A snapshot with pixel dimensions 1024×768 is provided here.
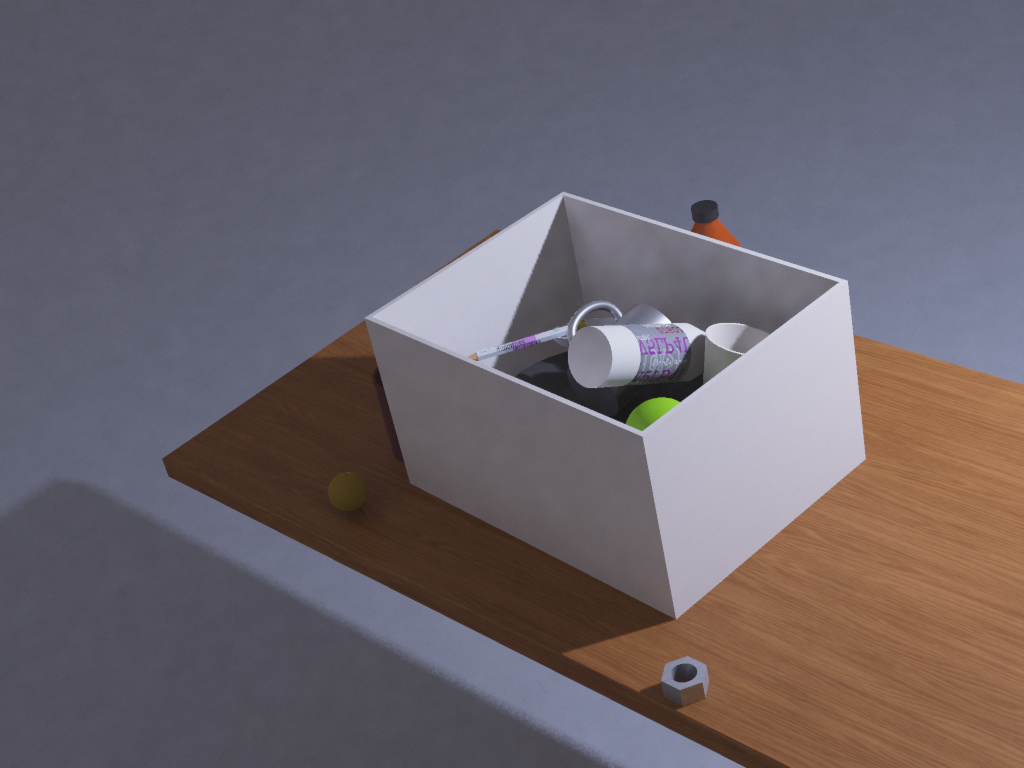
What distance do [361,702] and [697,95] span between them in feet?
6.543

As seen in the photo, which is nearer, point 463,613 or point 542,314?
point 463,613

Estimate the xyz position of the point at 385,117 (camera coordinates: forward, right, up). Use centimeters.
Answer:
(439.1, -31.0, 65.3)

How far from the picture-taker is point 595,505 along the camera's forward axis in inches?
68.13

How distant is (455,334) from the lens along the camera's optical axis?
197.0cm

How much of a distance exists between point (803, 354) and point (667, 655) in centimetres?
32.1

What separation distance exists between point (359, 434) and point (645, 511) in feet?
1.733

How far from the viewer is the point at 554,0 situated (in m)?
4.812

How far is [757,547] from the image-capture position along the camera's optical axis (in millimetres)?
1789

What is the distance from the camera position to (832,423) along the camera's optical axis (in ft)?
5.959

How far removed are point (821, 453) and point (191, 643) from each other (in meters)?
1.367

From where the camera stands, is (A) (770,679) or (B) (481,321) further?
(B) (481,321)

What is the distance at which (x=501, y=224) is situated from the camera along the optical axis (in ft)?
12.533

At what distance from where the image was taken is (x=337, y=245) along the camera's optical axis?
3.882 meters

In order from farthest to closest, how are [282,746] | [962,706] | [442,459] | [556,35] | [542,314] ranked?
[556,35], [282,746], [542,314], [442,459], [962,706]

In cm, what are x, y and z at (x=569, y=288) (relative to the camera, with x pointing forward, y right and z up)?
(207.6, 6.7, 11.1)

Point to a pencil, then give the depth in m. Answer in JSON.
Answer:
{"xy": [523, 342], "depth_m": 1.958}

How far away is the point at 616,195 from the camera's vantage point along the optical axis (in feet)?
12.566
